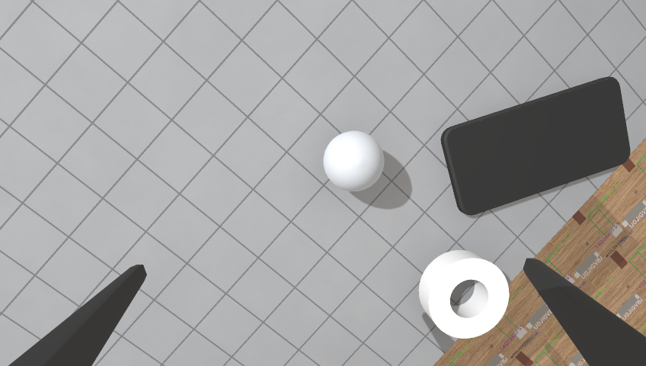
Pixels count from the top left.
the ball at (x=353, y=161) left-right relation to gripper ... right
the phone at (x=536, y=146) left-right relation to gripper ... right
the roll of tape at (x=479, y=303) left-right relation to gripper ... right
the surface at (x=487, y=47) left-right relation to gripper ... right
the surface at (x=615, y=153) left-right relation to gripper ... right
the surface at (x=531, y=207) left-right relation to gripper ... right
